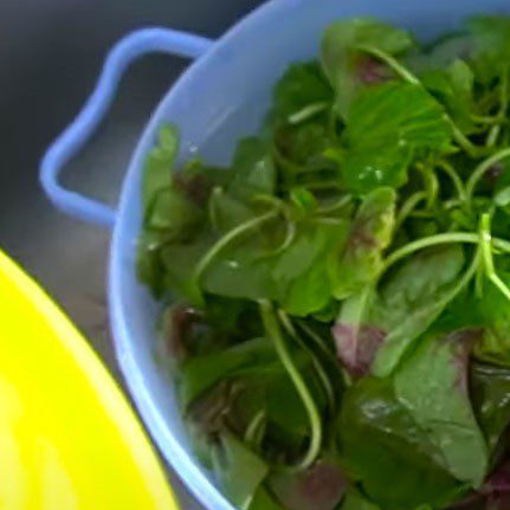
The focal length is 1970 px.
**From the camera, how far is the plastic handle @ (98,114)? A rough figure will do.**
Approx. 626 millimeters.

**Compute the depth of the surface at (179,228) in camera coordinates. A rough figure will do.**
Approx. 596 millimeters.

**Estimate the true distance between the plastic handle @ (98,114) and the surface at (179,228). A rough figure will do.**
Approx. 57 millimeters.

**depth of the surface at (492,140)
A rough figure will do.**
Approx. 604 millimeters.

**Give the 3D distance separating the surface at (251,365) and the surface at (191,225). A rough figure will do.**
Approx. 49 millimeters.

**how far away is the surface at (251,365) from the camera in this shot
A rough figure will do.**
Approx. 585 millimeters.

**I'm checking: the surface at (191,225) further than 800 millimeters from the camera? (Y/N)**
N.

